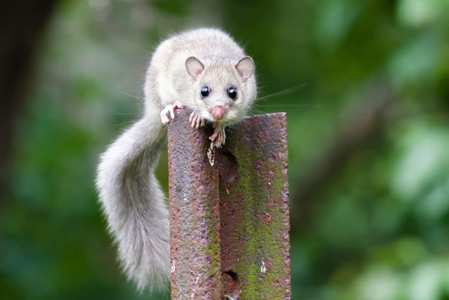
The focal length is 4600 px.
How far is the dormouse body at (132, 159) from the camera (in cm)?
284.5
